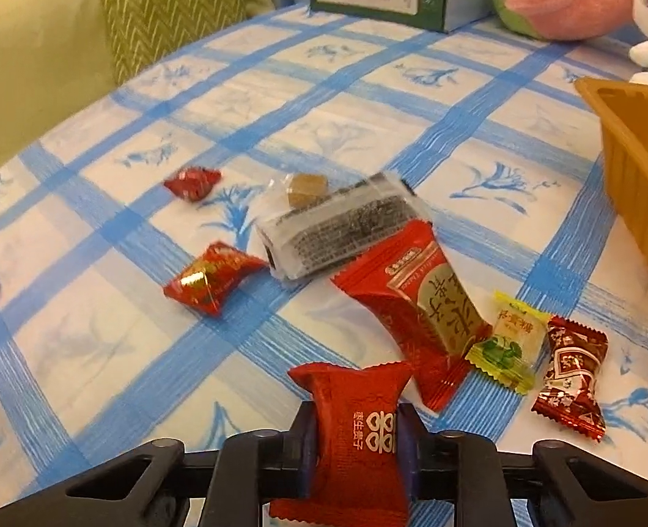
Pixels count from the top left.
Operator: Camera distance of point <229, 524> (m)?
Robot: 0.059 m
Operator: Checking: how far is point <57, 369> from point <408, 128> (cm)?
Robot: 27.4 cm
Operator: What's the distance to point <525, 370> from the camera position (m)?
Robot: 0.171 m
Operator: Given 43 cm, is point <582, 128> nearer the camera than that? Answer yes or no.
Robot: yes
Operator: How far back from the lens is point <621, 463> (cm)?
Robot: 14.3 cm
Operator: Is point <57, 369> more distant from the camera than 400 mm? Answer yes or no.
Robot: no
